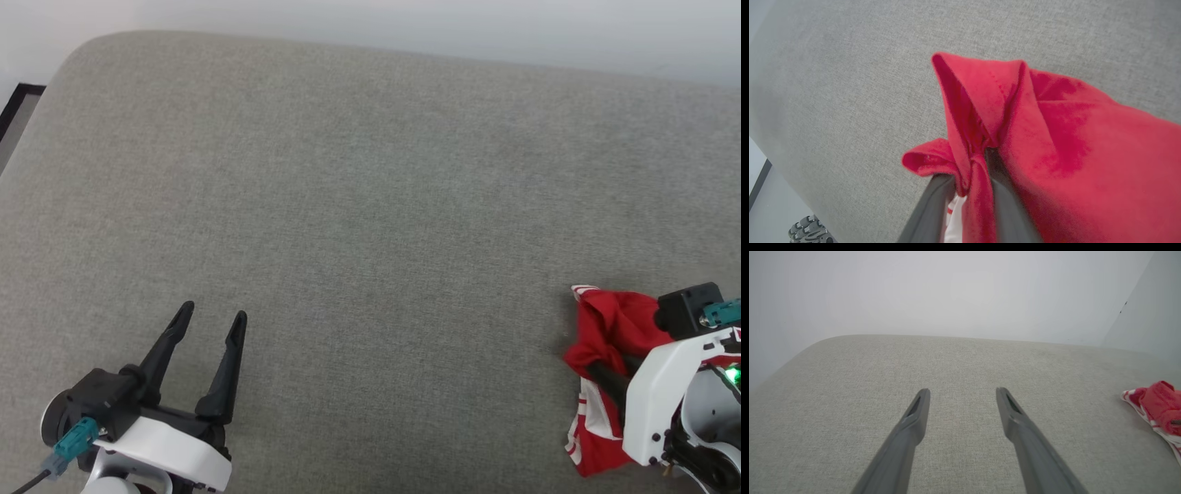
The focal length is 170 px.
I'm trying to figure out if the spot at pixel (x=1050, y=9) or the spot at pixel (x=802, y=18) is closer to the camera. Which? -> The closer one is the spot at pixel (x=1050, y=9).
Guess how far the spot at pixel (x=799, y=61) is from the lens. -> Around 220 millimetres.
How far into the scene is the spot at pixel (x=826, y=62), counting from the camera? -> About 199 millimetres from the camera.
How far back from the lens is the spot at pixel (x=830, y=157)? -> Its depth is about 177 millimetres.
